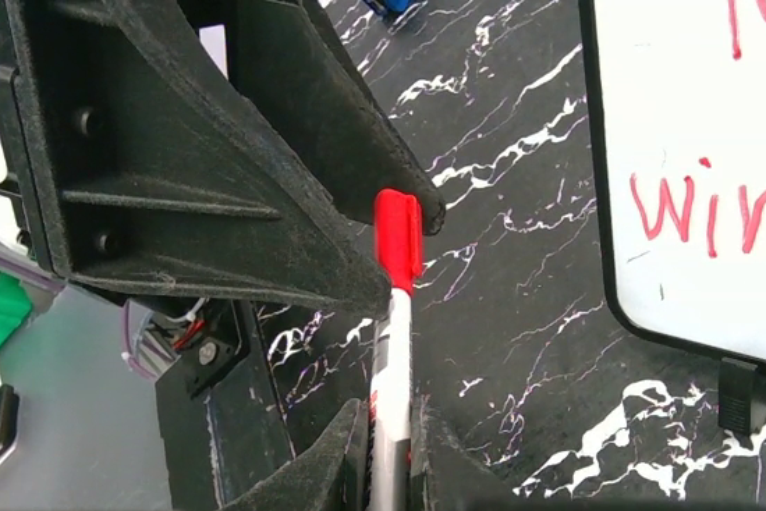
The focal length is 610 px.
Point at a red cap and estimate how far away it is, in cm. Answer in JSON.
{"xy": [394, 208], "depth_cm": 18.4}
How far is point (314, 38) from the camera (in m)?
0.173
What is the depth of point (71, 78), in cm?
12.8
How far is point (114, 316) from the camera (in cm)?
64.4
